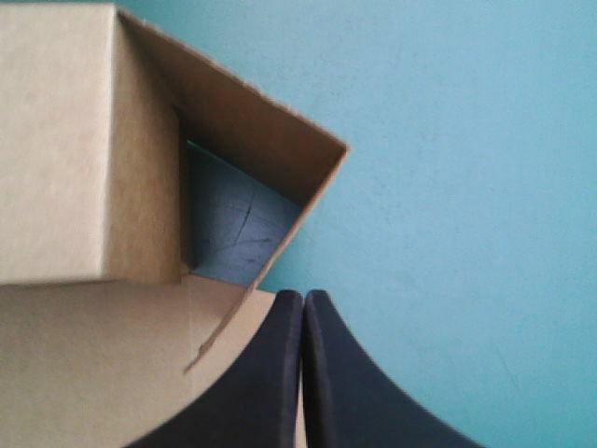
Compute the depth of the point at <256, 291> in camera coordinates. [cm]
34.2 cm
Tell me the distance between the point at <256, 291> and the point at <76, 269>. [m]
0.199 m
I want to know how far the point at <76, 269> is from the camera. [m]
0.153 m
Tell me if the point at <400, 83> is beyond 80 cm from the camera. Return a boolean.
false
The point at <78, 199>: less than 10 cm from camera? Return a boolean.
false
